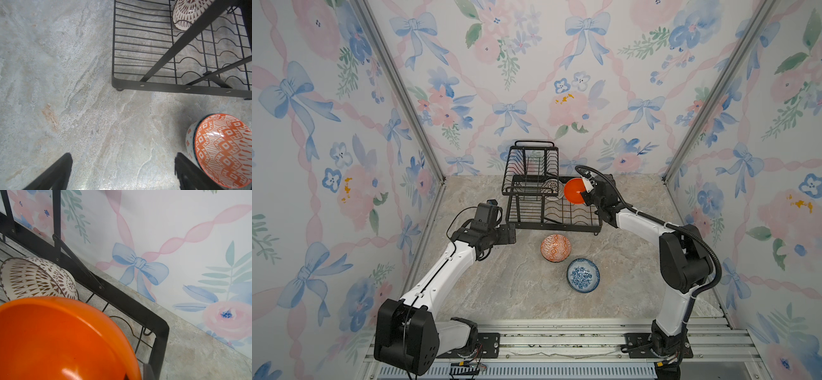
hey which is further back, point 240,272 or point 233,357
Answer:
Point 233,357
Nearer to camera: point 145,213, or point 204,358?
Answer:
Point 145,213
Can you tell if point 183,360 is more than 10 cm away from the camera? Answer yes or no.
Answer:
Yes
Quick one: depth of point 146,236 in cm?
Answer:
29.3 cm
Tell me the distance from the camera to point 196,203. [cm]
Answer:
22.7 cm
Tell me the distance between point 183,360 and point 204,358. [cm]
Answer:
7.1 cm
